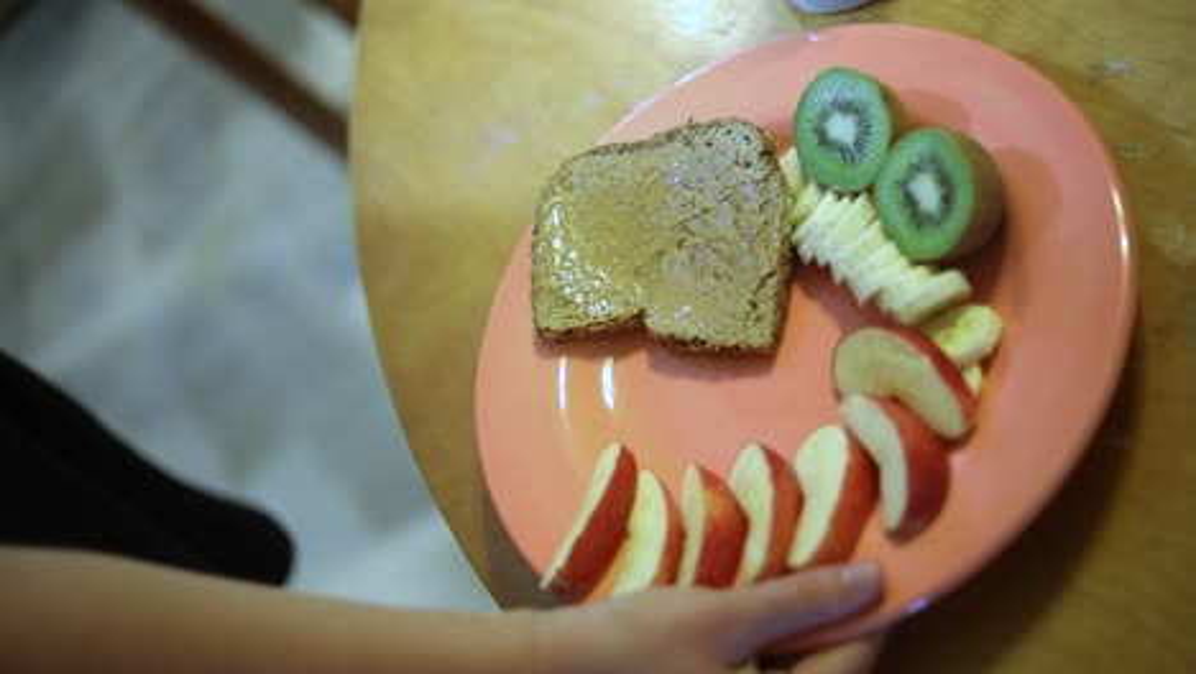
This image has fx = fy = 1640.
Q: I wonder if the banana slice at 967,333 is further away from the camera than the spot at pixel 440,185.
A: no
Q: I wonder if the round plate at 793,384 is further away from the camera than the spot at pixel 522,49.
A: no
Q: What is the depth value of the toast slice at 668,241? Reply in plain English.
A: The range from the camera to the toast slice at 668,241 is 677 mm.
